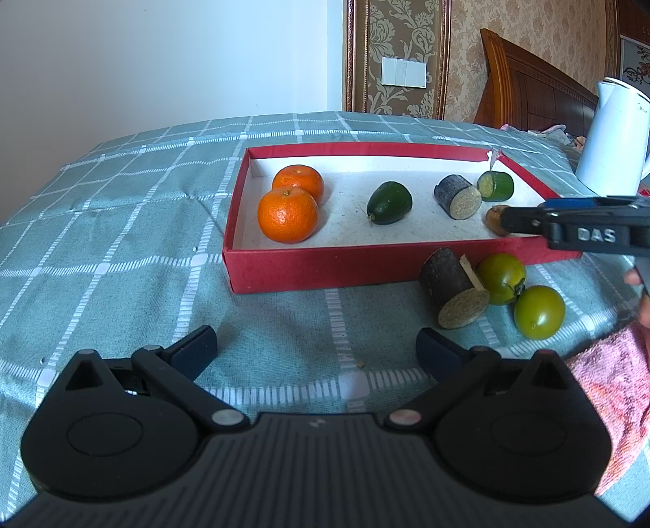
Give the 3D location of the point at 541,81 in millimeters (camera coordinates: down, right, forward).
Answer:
(-838, 1061, 951)

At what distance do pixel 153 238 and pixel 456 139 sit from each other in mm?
505

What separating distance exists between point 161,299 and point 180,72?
74.9 cm

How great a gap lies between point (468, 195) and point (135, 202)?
331 millimetres

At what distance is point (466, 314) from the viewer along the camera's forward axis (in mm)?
154

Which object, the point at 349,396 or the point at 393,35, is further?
the point at 393,35

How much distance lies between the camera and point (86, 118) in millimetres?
591

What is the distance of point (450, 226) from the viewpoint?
24.6 centimetres

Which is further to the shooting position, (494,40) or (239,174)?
(494,40)

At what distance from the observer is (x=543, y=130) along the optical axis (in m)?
1.056

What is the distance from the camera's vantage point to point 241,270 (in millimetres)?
168

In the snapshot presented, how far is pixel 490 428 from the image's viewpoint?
0.050 m

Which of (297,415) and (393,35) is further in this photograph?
(393,35)

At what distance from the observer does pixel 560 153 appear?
1.780 ft

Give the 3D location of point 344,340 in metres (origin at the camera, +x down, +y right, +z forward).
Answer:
(0.043, 0.014, 0.157)

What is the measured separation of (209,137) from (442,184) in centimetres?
37.5

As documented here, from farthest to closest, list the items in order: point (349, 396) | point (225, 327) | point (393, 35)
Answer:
1. point (393, 35)
2. point (225, 327)
3. point (349, 396)

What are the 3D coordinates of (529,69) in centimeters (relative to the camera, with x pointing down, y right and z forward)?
(-83.8, 94.2, 89.8)

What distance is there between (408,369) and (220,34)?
0.862m

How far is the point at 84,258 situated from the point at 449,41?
112.3 centimetres

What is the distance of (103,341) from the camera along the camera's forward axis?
0.145 m

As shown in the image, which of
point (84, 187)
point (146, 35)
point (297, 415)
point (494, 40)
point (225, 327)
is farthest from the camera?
point (494, 40)

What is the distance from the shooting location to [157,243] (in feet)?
0.730
